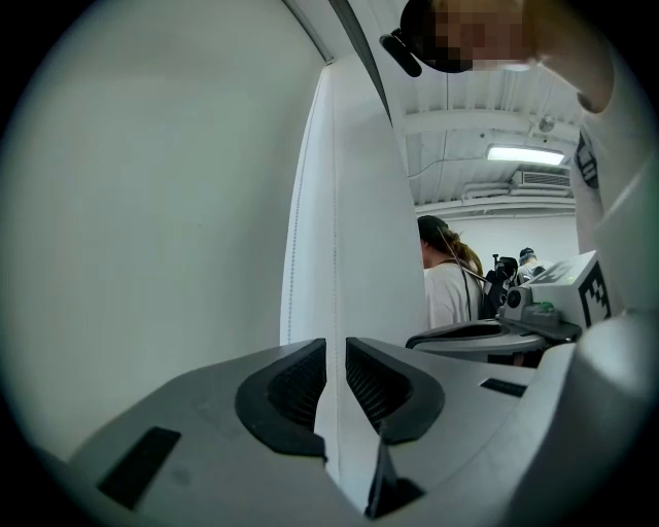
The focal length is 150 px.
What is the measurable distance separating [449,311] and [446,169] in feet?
7.617

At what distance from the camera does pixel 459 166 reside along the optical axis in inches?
62.24

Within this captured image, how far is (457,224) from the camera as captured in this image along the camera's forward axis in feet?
7.266

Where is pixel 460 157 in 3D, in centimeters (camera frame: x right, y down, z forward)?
(169.0, -137.2, 145.4)

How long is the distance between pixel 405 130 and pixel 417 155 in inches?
24.55

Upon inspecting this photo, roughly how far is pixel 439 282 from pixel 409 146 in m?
1.881

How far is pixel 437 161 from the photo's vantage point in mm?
1610

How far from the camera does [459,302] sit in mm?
402

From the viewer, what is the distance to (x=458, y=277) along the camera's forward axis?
431 millimetres

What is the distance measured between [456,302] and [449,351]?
0.456 metres

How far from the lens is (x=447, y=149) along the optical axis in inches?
55.33

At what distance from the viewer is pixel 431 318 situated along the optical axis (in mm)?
421

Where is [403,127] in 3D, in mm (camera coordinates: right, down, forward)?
(668, -1269, 1105)

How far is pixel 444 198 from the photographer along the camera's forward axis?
229.3 centimetres
